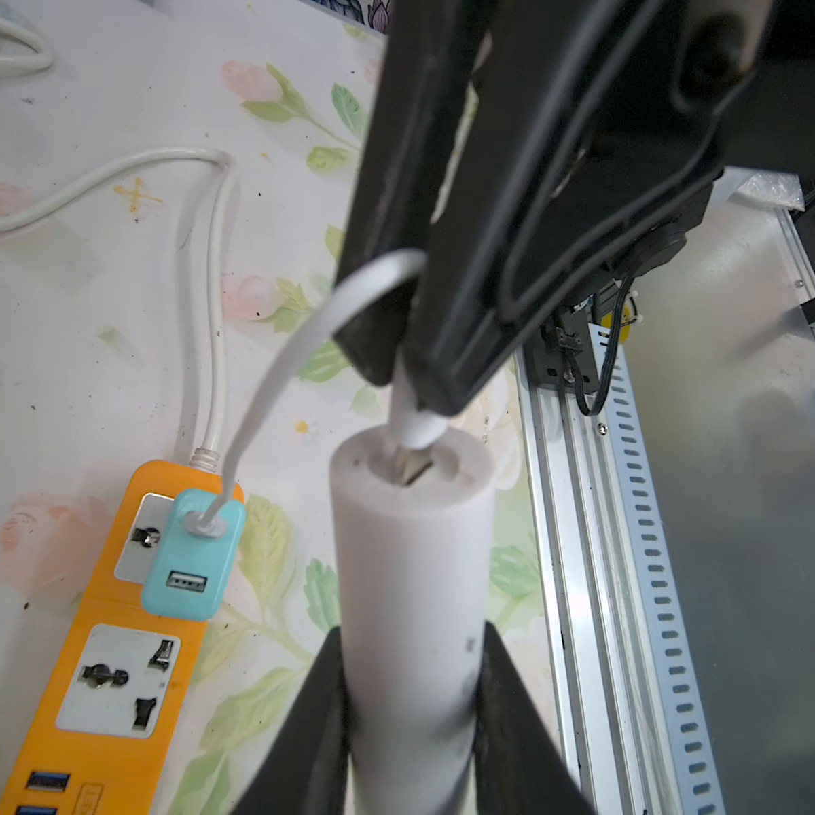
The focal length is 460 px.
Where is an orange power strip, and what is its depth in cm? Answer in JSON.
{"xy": [92, 756], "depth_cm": 17.3}
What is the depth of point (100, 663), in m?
0.183
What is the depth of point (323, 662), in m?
0.082
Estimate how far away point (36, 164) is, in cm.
27.2
